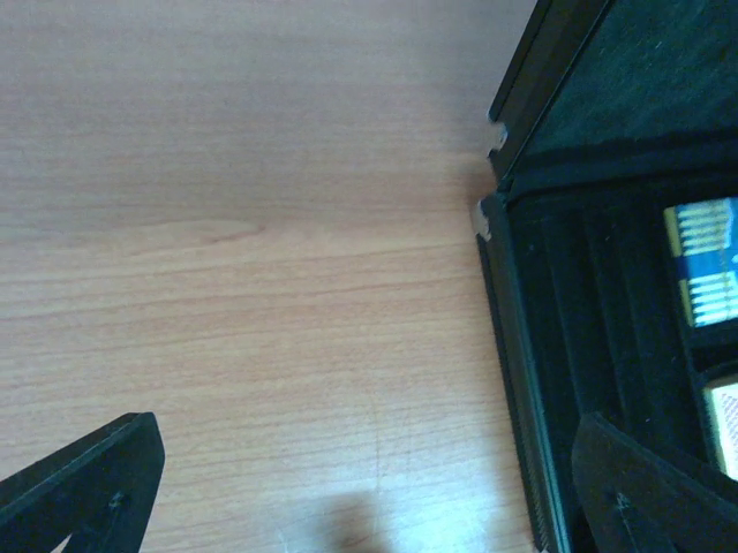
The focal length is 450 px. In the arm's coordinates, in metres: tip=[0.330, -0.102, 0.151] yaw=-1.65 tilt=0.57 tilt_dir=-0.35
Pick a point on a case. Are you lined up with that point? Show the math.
Case: pixel (614, 112)
Spot straight below the gripper: (321, 374)
Offset right in the picture ≈ 0.120 m
Offset up in the picture ≈ 0.118 m
Picture right, in the arm's axes = (cos(yaw), sin(yaw)) = (cos(-1.65), sin(-1.65)) = (-0.079, -0.997)
Picture up, in the arm's axes = (-sin(yaw), cos(yaw)) = (0.997, -0.079)
Move = offset right * picture right + offset up * picture up = 0.120 * (-0.079, -0.997) + 0.118 * (0.997, -0.079) = (0.108, -0.129) m
Target = tip + move = (0.330, -0.102) + (0.108, -0.129) = (0.438, -0.231) m
Length of the move = sqrt(0.108^2 + (-0.129)^2) = 0.168 m
Lined up (within 0.02 m)? 0.168 >= 0.02, so no
